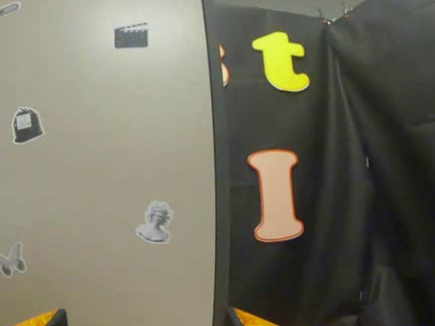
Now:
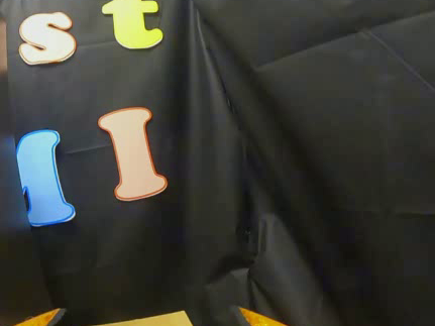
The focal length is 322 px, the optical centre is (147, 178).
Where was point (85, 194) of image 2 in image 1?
hidden
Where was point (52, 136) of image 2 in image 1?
hidden
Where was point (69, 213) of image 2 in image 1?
hidden
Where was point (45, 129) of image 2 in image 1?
hidden
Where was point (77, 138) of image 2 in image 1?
hidden
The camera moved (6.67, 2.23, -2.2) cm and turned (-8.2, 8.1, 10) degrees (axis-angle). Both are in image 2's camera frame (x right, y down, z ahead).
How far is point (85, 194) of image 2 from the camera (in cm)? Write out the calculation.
Same point in image 1: hidden, so can't triangulate
Depth ≈ 91.8 cm
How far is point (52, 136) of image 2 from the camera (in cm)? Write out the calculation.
Same point in image 1: hidden, so can't triangulate
Depth ≈ 87.2 cm
